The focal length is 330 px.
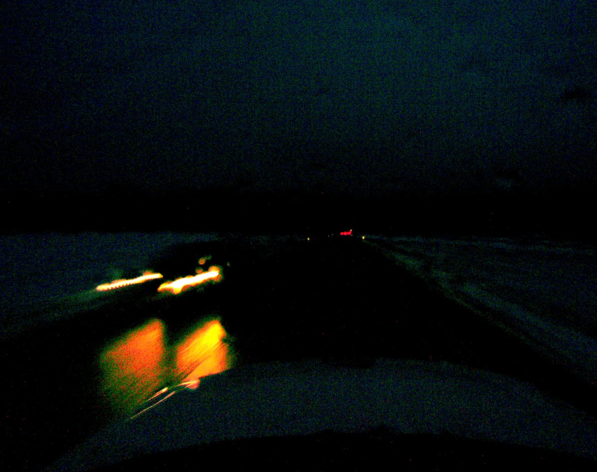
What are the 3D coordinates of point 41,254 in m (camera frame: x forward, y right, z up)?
(22.94, -15.49, -1.09)

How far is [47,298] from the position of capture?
426 inches

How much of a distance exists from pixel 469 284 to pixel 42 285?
45.0 feet

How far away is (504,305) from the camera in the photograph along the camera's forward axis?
6.93 metres

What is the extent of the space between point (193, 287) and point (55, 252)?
20804 millimetres

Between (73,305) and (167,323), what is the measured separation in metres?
3.76

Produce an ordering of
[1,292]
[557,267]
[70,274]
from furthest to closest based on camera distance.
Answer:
[557,267] > [70,274] > [1,292]

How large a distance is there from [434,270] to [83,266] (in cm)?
1506

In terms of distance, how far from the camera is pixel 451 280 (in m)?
10.8

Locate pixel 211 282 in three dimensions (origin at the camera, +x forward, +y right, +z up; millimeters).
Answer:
(8519, -2036, -1123)

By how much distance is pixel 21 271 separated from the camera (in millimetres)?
14110

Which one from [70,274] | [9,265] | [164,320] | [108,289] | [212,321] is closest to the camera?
[212,321]

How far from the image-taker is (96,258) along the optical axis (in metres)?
20.0

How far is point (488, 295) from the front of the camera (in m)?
8.41

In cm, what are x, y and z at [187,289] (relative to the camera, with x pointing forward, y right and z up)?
(839, -255, -124)

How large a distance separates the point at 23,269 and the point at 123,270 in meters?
3.27

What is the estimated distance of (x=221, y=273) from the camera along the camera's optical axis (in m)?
8.87

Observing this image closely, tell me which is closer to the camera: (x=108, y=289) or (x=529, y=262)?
(x=108, y=289)

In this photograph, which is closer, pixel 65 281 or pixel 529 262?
pixel 65 281

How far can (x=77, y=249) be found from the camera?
28.1 meters

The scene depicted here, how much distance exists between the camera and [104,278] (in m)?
13.8

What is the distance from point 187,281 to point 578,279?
58.2 feet

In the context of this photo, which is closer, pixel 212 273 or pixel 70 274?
pixel 212 273
